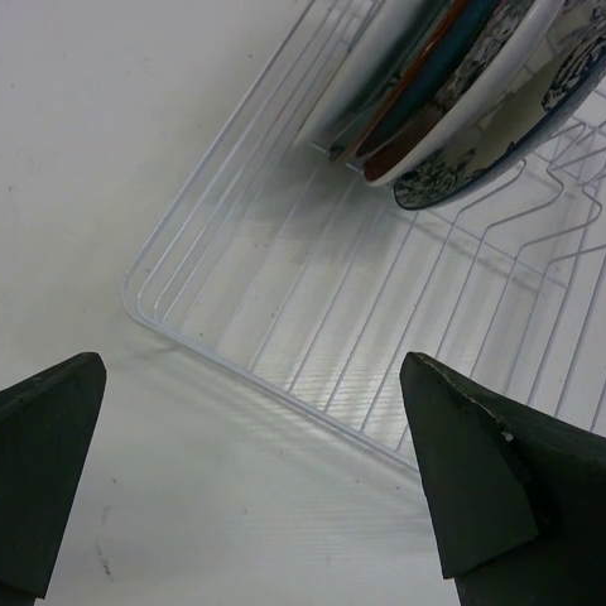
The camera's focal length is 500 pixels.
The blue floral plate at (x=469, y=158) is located 9.3 inches from the end effector's fingertips.
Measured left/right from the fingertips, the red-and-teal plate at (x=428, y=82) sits 3.8 inches to the right.
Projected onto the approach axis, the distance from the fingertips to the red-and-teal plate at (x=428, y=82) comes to 7.5 inches.
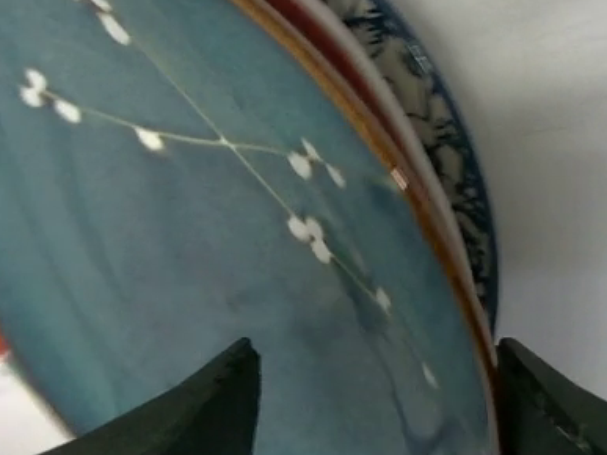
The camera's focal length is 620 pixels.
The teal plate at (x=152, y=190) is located 2.9 inches from the end effector's fingertips.
